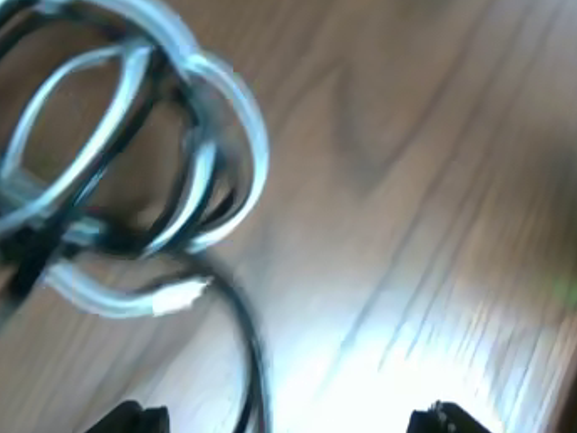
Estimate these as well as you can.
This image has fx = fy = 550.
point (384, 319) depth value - 25.7 centimetres
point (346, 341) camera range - 25.0 centimetres
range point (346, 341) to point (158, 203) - 10.5 centimetres
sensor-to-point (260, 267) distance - 24.0 centimetres
